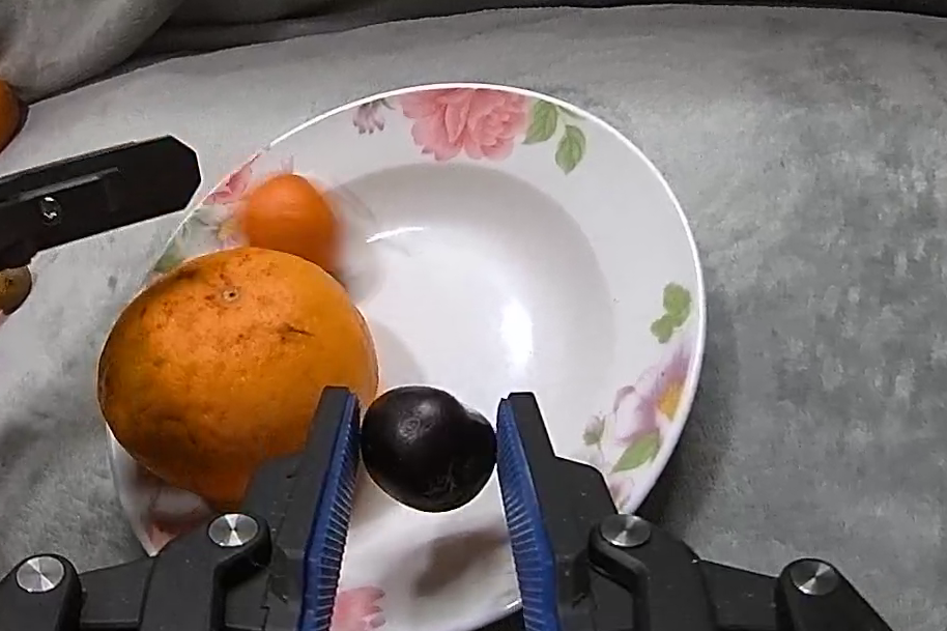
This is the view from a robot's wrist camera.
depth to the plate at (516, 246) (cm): 19.7
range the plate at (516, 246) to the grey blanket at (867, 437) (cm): 12.0
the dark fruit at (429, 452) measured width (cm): 2.6
